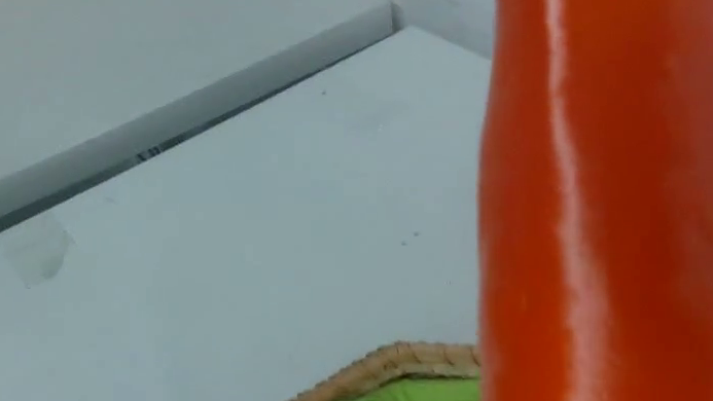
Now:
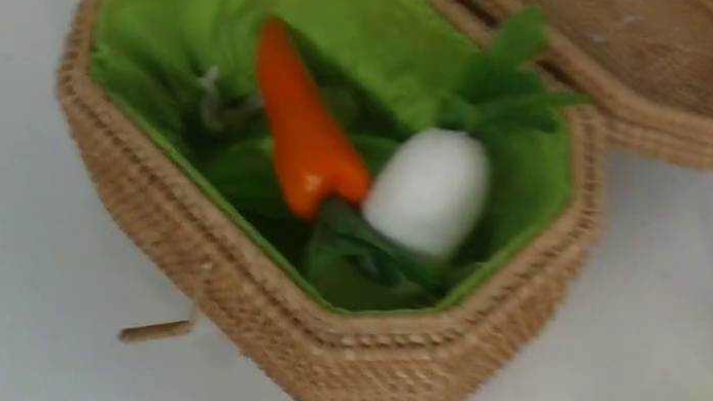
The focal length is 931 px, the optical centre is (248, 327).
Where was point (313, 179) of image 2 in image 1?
out of view
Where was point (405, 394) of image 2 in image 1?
out of view
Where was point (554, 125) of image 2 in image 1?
out of view
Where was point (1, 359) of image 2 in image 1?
out of view
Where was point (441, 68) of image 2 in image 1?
out of view
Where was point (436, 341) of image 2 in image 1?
out of view
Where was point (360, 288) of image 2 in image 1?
out of view
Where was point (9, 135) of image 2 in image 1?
out of view
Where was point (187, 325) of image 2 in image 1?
out of view
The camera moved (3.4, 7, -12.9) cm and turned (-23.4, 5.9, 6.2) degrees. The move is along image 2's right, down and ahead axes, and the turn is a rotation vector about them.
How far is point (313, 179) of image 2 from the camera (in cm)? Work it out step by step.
In image 1: out of view, so can't triangulate
Depth: about 46.1 cm
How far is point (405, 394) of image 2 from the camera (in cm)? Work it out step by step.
In image 1: out of view, so can't triangulate
Depth: about 42.3 cm
